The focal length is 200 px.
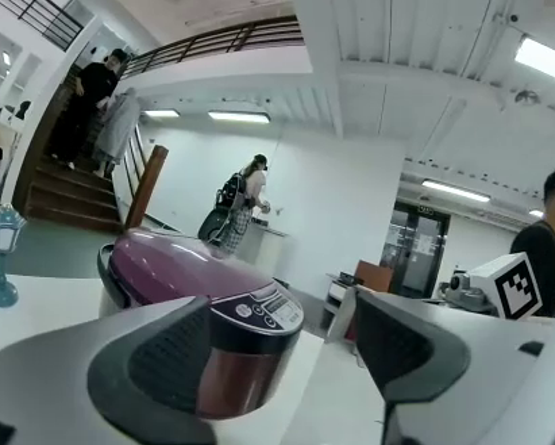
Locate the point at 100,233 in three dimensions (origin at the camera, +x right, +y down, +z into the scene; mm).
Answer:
(-2119, 190, 2027)

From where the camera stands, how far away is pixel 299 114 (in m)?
2.92

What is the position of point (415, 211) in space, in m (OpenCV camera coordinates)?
(3.603, -0.203, 4.737)

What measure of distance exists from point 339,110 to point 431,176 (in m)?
2.26

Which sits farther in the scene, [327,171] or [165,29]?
[165,29]

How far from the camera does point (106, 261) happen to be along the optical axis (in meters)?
0.30

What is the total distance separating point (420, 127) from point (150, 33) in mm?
7549

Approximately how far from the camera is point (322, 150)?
291.9cm

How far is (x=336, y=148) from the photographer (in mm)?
2845

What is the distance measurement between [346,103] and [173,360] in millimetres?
2891

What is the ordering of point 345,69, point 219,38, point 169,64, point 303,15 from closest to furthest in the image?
point 303,15 < point 345,69 < point 219,38 < point 169,64

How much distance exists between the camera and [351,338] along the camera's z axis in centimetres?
234.1

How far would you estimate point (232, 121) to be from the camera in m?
3.59

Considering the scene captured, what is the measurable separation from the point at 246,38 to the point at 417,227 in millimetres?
5597

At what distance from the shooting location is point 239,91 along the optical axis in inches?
106.59

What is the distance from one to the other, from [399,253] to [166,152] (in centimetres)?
548.5

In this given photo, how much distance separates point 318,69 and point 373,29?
2.059 ft

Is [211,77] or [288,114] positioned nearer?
[211,77]

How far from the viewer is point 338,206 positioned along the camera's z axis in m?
2.76

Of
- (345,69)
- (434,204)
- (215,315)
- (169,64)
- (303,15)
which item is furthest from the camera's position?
(434,204)

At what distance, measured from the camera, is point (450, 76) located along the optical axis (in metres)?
1.23

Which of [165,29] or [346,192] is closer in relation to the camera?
[346,192]

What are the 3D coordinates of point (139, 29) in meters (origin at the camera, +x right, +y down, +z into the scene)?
(-4.232, -5.613, 3.785)
